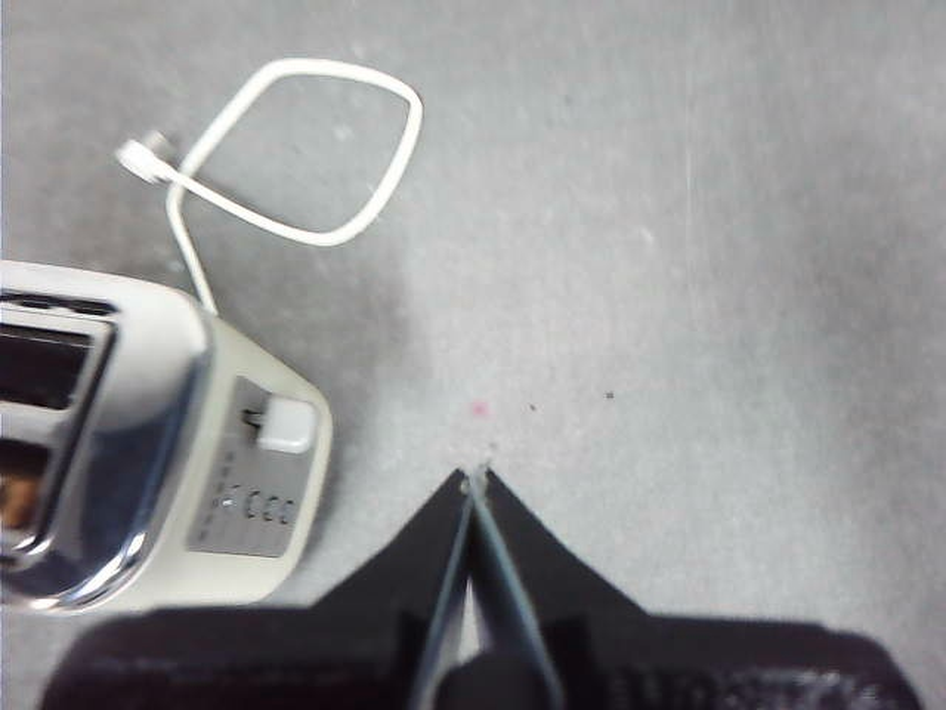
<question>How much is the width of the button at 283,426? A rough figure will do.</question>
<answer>Just about 3 cm.</answer>
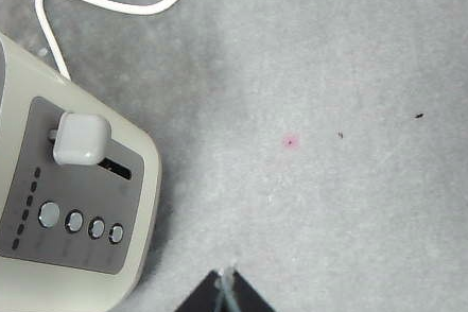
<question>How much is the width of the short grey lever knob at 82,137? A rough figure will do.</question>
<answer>Just about 3 cm.</answer>
